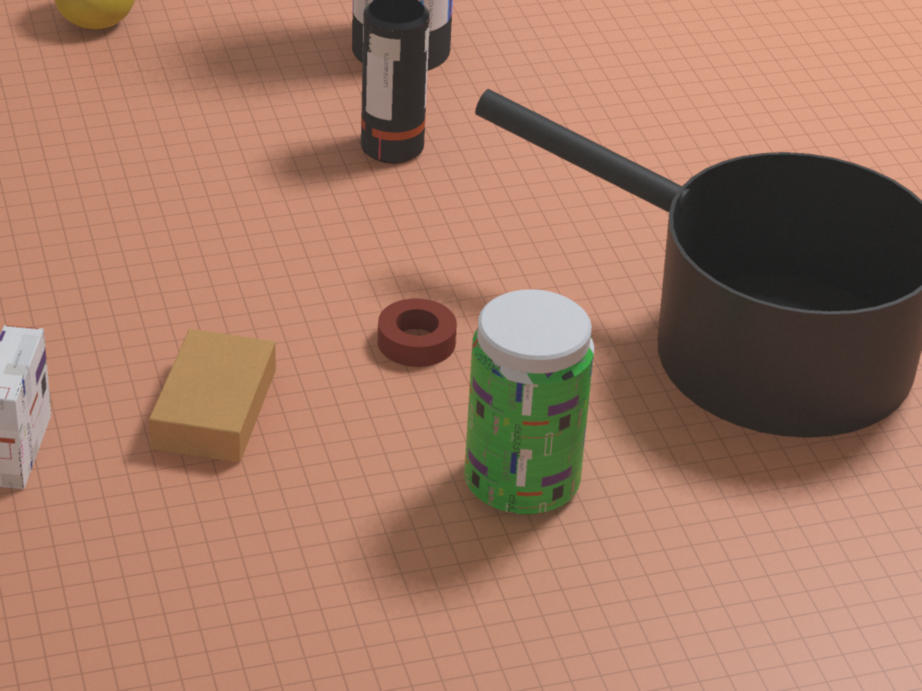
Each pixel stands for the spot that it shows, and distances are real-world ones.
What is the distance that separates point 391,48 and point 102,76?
30.0cm

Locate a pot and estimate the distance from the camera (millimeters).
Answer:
(781, 258), 1788 millimeters

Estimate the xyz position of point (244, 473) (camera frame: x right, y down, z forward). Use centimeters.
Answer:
(-15.1, 8.9, 159.4)

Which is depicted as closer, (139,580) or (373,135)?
(139,580)

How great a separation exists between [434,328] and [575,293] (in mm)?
124

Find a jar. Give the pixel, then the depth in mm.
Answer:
(528, 401), 1504 mm

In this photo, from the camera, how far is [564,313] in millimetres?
1522

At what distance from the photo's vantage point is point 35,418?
1.58 m

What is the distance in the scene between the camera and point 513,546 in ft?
5.08

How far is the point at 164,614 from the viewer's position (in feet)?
4.87

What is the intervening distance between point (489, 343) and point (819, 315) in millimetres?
243

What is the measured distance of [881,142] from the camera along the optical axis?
1.96 m

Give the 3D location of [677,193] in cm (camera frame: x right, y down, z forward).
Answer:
(15.9, -11.1, 168.3)

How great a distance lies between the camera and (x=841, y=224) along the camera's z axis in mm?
1756

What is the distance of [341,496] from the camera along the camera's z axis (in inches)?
62.22

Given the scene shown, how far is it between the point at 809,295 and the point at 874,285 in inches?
1.99

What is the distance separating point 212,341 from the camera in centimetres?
166.1

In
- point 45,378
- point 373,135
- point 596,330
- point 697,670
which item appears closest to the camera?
point 697,670

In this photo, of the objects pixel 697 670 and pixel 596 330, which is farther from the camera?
pixel 596 330
